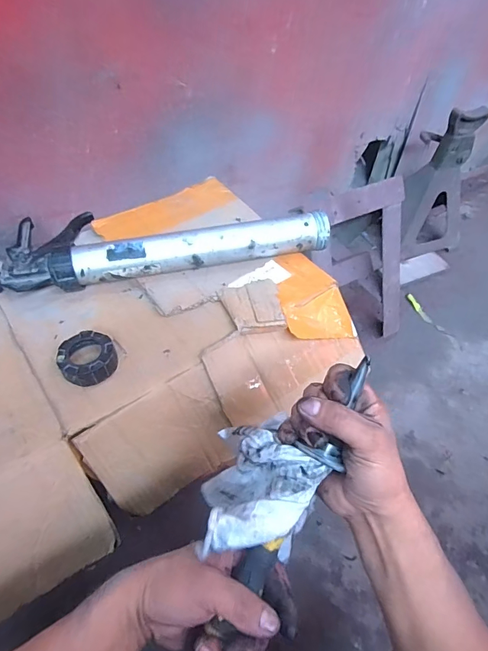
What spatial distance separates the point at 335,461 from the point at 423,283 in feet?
2.984

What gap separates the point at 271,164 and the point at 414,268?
0.494 metres

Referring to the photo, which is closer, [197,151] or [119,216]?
[119,216]

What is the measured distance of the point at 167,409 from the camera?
475 mm

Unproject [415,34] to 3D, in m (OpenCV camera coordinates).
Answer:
(0.365, -0.614, 0.882)

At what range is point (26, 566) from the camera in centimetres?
39.3

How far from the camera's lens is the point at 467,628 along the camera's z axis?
0.863 ft

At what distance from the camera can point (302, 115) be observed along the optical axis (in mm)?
864

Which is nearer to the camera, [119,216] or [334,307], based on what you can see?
[334,307]

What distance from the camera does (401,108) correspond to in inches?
40.33

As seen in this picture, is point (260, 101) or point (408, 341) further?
point (408, 341)

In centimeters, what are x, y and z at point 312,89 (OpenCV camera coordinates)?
(13.9, -47.5, 83.2)

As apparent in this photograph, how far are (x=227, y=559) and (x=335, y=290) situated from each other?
0.385 m

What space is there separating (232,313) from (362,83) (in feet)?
2.229

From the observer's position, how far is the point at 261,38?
0.707 m

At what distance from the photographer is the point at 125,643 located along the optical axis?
0.280m

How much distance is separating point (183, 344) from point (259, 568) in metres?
0.283

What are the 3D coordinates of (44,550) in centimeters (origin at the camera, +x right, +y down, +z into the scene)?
(-21.1, 23.8, 40.0)

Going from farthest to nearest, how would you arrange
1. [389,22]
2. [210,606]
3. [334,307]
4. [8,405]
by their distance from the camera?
[389,22]
[334,307]
[8,405]
[210,606]

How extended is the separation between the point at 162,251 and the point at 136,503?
1.081 feet

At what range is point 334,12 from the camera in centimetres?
74.7

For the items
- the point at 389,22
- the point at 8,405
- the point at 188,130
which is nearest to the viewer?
the point at 8,405

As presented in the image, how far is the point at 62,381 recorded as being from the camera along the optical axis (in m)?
0.462
